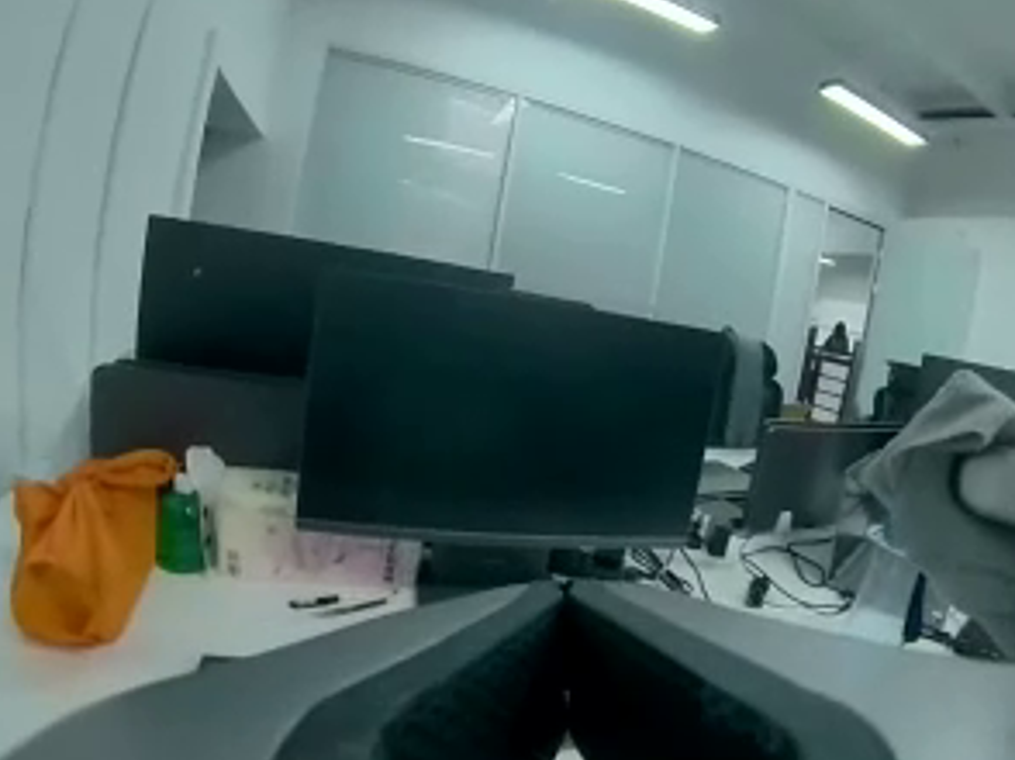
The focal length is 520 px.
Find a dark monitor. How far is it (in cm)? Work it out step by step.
Pixel: (460, 419)
Edge pixels: (309, 400), (701, 436)
Size in the image = sqrt((701 - 309)^2 + (436 - 400)^2) = 394 px
Actual size ≈ 51.7 cm
Depth = focal length * actual size / size in the image = 520 * 51.7 / 394 = 68.2 cm
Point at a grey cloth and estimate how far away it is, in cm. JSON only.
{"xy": [982, 564], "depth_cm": 14.5}
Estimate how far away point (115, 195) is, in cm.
100.8
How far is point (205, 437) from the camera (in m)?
0.64
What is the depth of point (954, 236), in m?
4.11
